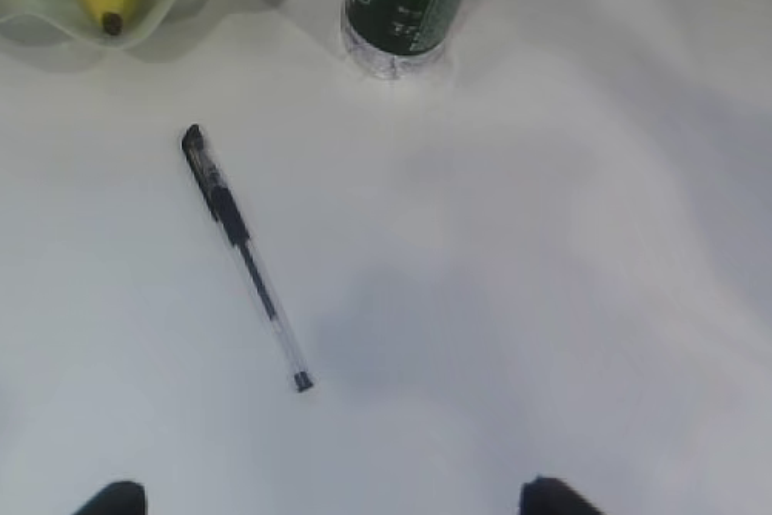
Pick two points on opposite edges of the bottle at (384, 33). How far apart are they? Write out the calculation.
Physical size ≈ 5.7 cm
Edge pixels: (342, 33), (447, 33)
Size in pixels = 447 − 342 = 105 px
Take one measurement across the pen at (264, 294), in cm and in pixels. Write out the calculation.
Physical size ≈ 14.9 cm
Edge pixels: (186, 131), (309, 389)
Size in pixels = √((309 − 186)² + (389 − 131)²) = 286 px
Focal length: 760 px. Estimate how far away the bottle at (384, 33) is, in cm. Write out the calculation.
Distance from the camera = focal length × physical size / size in pixels = 760 × 5.7 / 105 = 41.3 cm
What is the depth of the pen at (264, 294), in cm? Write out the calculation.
Distance from the camera = focal length × physical size / size in pixels = 760 × 14.9 / 286 = 39.6 cm
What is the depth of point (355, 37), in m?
0.408
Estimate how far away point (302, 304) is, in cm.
38.7
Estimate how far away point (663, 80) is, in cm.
45.6
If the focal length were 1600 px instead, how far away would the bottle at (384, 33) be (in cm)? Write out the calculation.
Distance from the camera = focal length × physical size / size in pixels = 1600 × 5.7 / 105 = 86.9 cm
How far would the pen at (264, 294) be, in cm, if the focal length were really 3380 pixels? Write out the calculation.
Distance from the camera = focal length × physical size / size in pixels = 3380 × 14.9 / 286 = 176.1 cm
